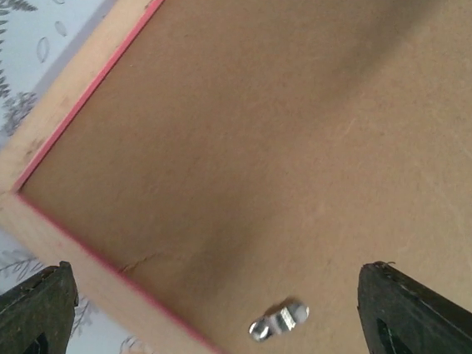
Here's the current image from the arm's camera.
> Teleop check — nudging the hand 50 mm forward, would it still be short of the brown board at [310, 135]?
Yes.
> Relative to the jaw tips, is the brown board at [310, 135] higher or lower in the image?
Higher.
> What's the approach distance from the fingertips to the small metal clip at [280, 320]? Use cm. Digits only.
2.5
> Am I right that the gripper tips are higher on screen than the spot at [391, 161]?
No.
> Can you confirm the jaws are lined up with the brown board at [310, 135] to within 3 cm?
No.
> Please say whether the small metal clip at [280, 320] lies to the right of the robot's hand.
Yes.
